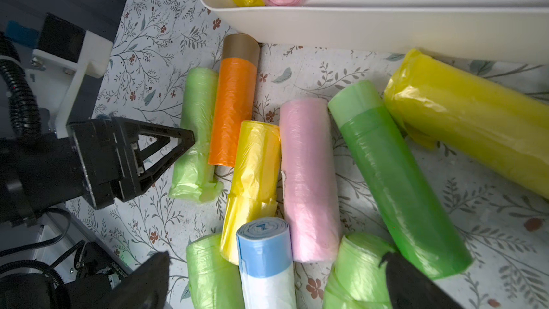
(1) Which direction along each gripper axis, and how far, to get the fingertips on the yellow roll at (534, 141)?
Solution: Right 154 millimetres, up 28 millimetres and forward 57 millimetres.
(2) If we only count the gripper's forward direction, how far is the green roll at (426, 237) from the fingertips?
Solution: 46 millimetres.
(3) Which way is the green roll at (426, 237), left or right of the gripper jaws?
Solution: Right.
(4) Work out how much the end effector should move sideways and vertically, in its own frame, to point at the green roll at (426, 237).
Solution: Right 101 millimetres and down 36 millimetres.
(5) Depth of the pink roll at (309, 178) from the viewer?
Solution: 188 millimetres.
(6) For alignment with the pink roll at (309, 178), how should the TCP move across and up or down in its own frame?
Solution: Right 25 millimetres and down 23 millimetres.
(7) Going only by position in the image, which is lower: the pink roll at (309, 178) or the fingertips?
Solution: The fingertips.
